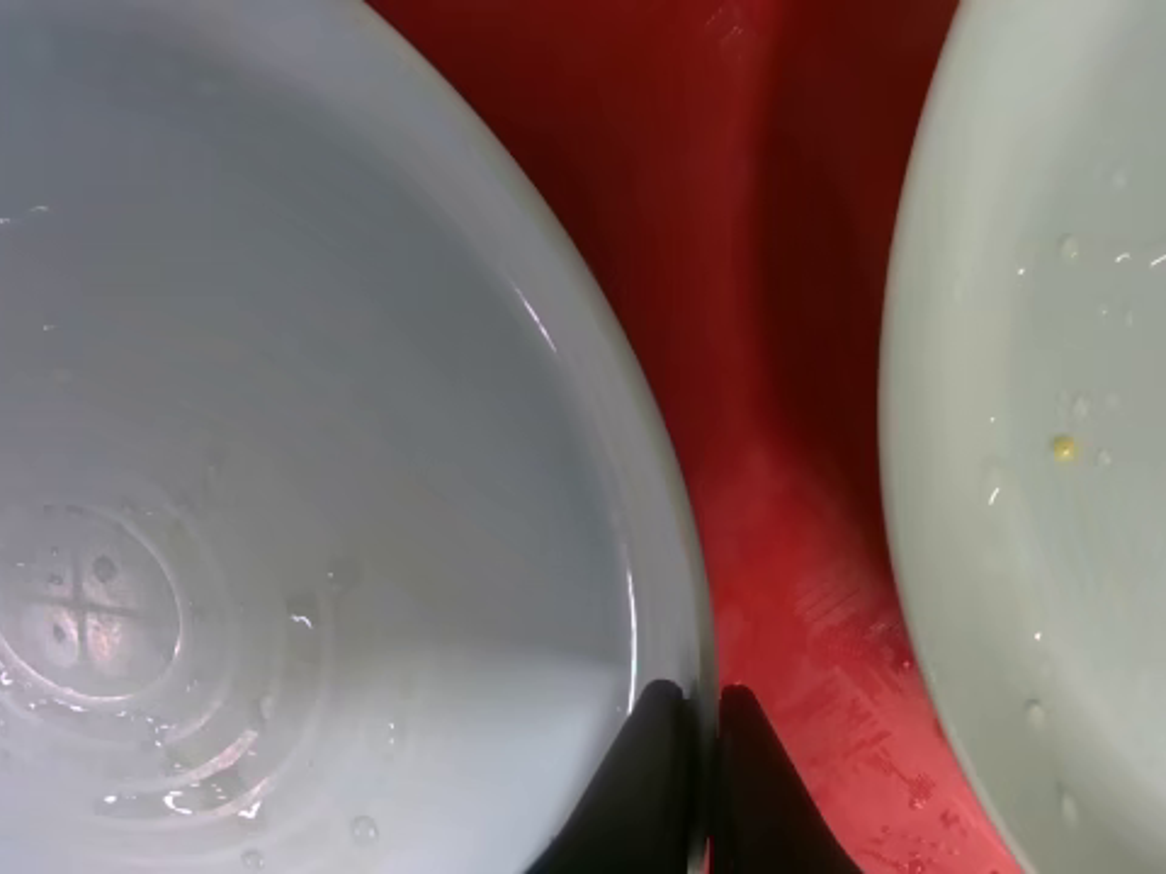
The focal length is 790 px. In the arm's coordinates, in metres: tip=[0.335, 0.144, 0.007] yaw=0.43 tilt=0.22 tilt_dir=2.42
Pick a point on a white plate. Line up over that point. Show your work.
White plate: at (319, 583)
Spot straight below the gripper: (703, 677)
Error right in the image ≈ -0.053 m
Error up in the image ≈ 0.011 m
Image right, in the arm's axes = (cos(yaw), sin(yaw)) = (cos(0.43), sin(0.43)) = (0.909, 0.417)
Image up, in the arm's axes = (-sin(yaw), cos(yaw)) = (-0.417, 0.909)
Move = error right · image right + error up · image up = -0.053 · (0.909, 0.417) + 0.011 · (-0.417, 0.909) = (-0.053, -0.012) m
Goal = tip + move = (0.335, 0.144) + (-0.053, -0.012) = (0.282, 0.132) m
Length of the move = √((-0.053)² + (-0.012)²) = 0.054 m
Lined up to begin with (within 0.02 m)? 0.054 ≥ 0.02, so no
